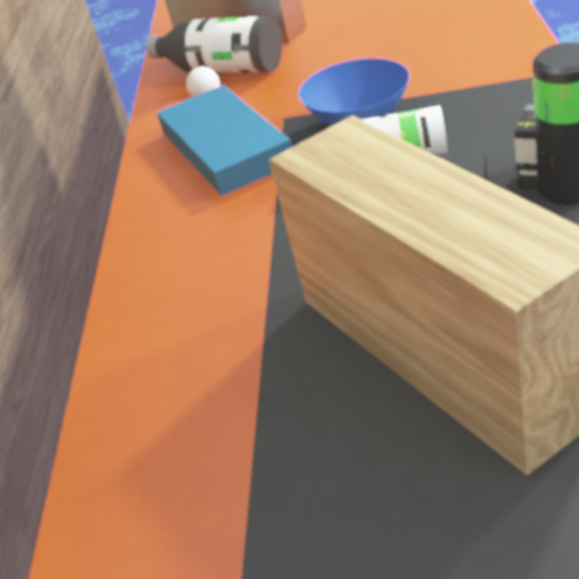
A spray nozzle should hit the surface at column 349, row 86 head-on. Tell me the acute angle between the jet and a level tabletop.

~39 deg.

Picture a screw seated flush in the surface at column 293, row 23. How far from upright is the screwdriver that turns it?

~89 deg.

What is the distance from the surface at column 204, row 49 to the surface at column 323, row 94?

~21.2cm.

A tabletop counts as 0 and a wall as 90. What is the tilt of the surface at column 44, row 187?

~90 deg.

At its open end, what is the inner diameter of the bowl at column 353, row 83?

~11.8cm.

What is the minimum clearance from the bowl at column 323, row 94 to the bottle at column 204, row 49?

~13.0cm.

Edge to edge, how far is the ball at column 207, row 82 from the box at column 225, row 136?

~2.5cm.

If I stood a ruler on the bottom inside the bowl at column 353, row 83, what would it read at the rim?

~4.6cm.

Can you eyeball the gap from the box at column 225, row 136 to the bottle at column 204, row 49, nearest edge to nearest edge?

~6.4cm.

